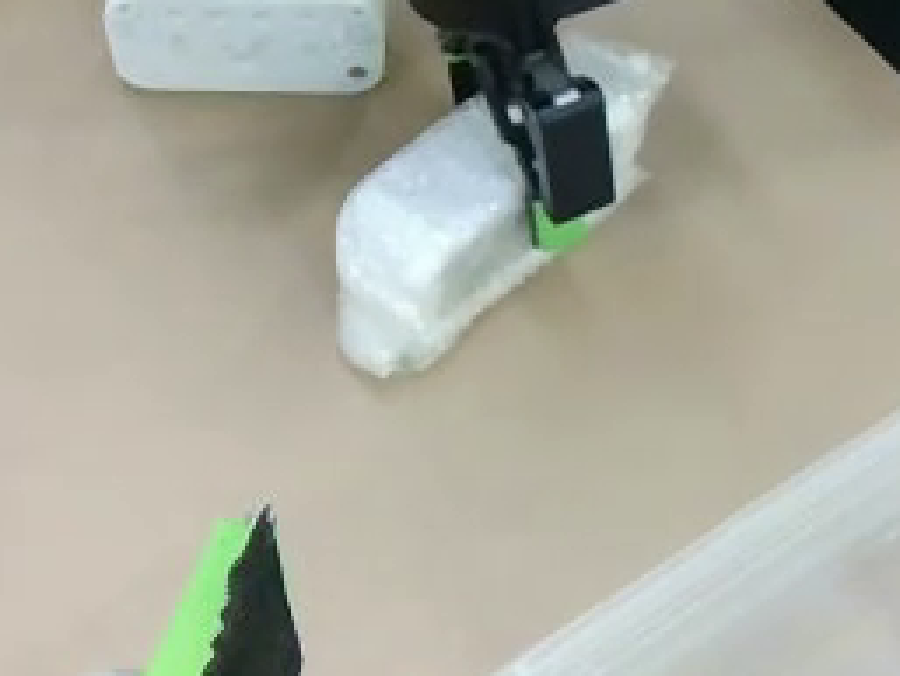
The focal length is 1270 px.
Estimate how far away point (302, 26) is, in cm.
59.1
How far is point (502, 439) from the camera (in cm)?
53.4
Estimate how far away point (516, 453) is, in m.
0.530
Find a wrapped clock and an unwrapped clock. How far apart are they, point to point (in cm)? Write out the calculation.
Wrapped clock: at (460, 232), depth ≈ 50.1 cm
Unwrapped clock: at (250, 8), depth ≈ 57.8 cm
Gap in the image plane ≈ 14.6 cm
Depth gap = 57.8 − 50.1 = 7.7 cm
Total distance = √(gap in the image plane² + depth gap²) = √(14.6² + 7.7²) = 16.5 cm
